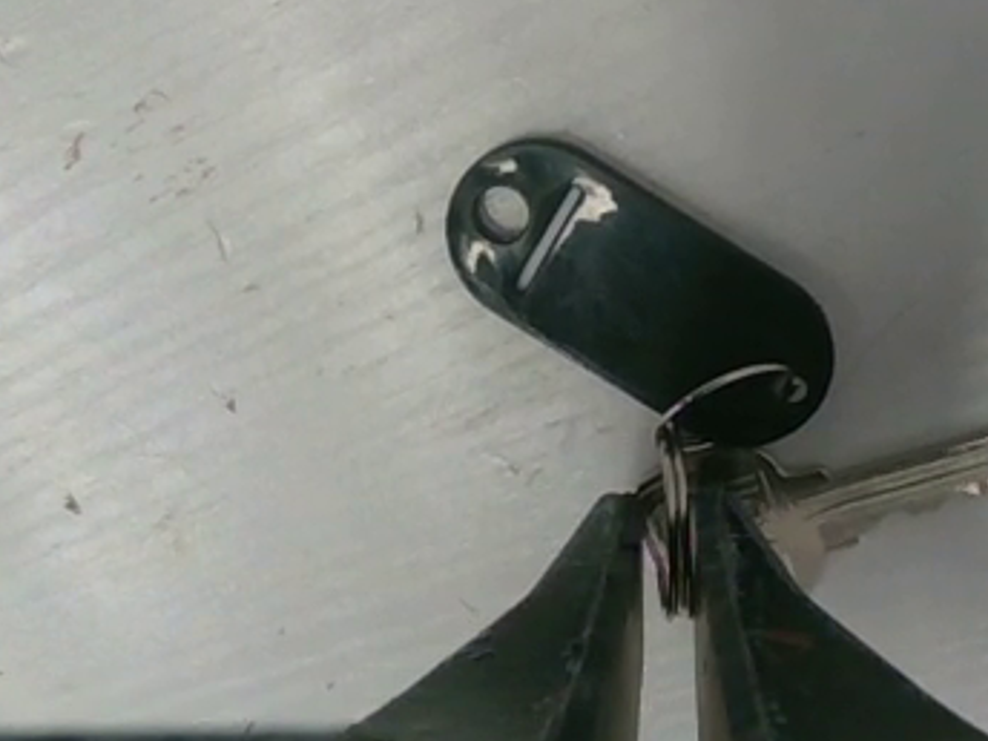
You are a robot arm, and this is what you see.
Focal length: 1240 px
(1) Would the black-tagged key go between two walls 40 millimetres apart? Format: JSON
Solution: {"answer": true}
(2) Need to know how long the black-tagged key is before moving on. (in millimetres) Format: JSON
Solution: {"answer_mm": 49}
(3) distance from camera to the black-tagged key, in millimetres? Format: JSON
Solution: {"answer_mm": 142}
